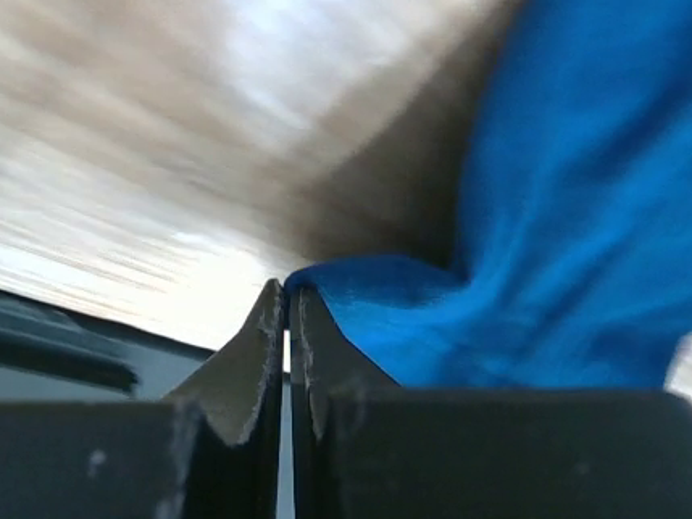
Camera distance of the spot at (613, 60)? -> About 6.2 inches
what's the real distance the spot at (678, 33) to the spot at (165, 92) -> About 4.9 inches
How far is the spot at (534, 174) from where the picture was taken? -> About 6.7 inches
